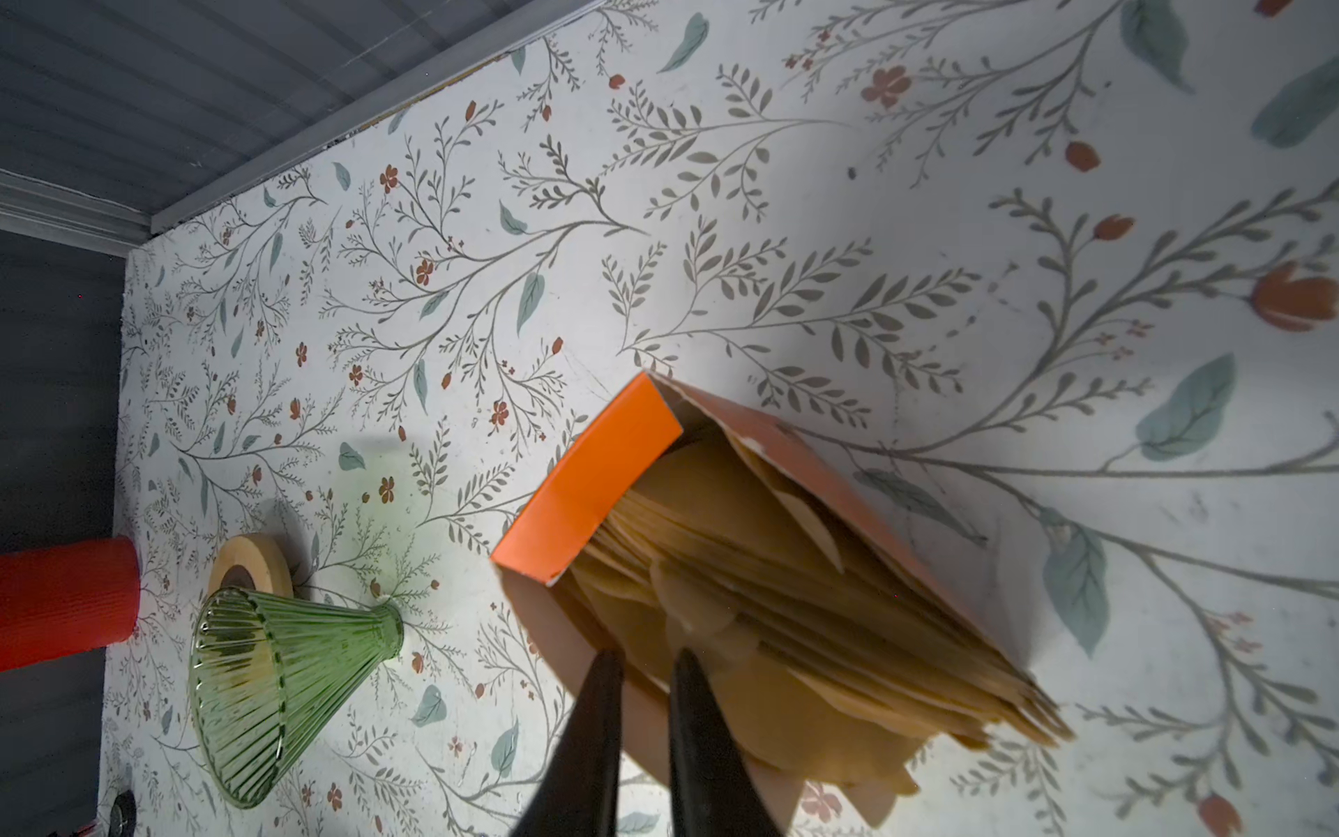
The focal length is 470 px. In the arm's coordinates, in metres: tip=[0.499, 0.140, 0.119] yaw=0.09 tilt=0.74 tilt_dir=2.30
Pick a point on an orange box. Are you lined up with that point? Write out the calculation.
Orange box: at (657, 408)
Going straight down, the gripper lands at: (767, 570)
Gap right in the image ≈ 0.007 m (as if seen from straight overhead; perspective puts the point's pixel left of the landing spot)
Gap up in the image ≈ 0.050 m
Image right, in the arm's axes = (cos(yaw), sin(yaw)) = (cos(0.09), sin(0.09)) = (0.996, 0.090)
Image up, in the arm's axes = (-sin(yaw), cos(yaw)) = (-0.090, 0.996)
Move = gap right * image right + gap up * image up = 0.007 * (0.996, 0.090) + 0.050 * (-0.090, 0.996) = (0.002, 0.050) m
New position = tip + move = (0.499, 0.140) + (0.002, 0.050) = (0.501, 0.190) m
Distance to move = sqrt(0.002^2 + 0.050^2) = 0.050 m
Lined up (within 0.02 m)? 0.050 >= 0.02, so no
